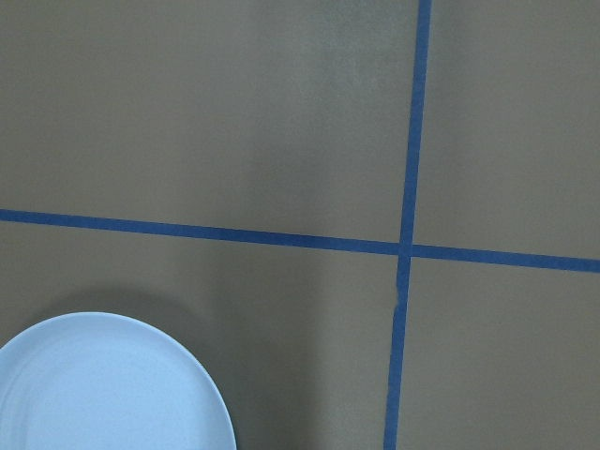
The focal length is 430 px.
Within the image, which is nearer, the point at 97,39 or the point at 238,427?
the point at 238,427

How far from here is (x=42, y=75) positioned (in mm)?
382

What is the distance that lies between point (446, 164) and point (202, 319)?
0.773 feet

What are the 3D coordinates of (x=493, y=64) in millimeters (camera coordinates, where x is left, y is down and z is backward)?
(-154, -127, -346)

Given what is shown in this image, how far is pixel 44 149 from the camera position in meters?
0.379

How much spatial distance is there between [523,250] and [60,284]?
384mm

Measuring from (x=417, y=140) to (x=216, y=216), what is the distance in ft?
0.578

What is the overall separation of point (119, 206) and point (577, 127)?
37.8cm

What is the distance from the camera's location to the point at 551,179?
13.30 inches

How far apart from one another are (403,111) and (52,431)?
1.298ft

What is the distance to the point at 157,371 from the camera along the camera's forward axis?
1.169 ft

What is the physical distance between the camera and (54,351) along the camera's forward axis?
0.360 m

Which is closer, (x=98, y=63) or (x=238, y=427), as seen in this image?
(x=238, y=427)

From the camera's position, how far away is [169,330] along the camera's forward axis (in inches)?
14.27

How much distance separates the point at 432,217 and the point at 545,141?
106 mm

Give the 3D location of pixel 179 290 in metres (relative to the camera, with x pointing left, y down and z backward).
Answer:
(0.102, 0.056, -0.363)

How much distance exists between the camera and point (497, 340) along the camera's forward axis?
33.7cm

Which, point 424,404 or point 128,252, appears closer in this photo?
point 424,404

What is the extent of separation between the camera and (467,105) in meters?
0.346

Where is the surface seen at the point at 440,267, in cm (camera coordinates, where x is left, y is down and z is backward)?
(-11.0, 3.5, -34.3)

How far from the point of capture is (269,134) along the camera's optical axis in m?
0.361
